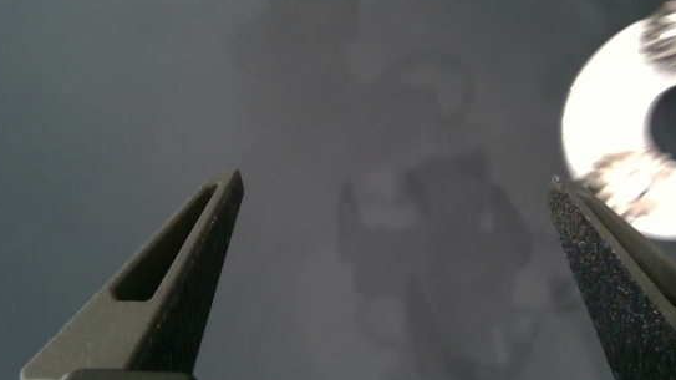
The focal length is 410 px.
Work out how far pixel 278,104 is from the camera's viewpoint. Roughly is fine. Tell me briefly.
Around 0.29 meters.
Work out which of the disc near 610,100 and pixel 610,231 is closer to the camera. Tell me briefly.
Pixel 610,231, I think.
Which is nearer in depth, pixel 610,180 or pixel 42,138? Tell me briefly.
Pretty sure it's pixel 610,180.
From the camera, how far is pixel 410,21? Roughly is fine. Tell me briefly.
Approximately 0.27 meters.
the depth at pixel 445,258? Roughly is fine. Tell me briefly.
0.28 meters from the camera.
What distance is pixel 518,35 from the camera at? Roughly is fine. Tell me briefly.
Roughly 0.25 meters from the viewpoint.
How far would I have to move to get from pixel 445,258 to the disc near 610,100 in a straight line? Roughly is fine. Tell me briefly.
It comes to 0.14 meters.
